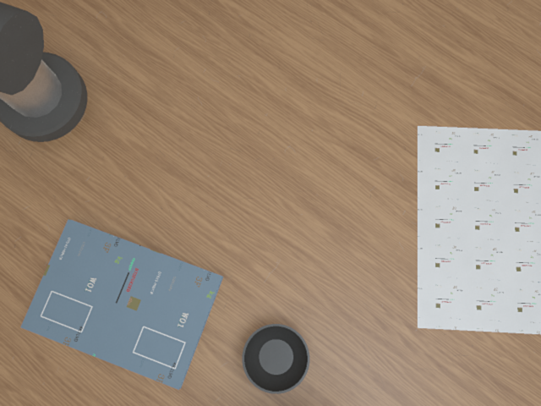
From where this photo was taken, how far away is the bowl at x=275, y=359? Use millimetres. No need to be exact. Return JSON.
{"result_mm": 802}

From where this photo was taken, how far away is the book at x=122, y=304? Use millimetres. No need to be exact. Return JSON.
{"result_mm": 811}

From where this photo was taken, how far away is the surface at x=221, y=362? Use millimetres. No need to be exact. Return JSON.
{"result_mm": 807}

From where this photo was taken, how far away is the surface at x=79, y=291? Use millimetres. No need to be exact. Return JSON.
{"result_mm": 816}

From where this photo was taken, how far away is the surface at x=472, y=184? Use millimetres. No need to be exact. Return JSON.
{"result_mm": 849}

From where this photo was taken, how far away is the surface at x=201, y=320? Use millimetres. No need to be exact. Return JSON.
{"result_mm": 805}

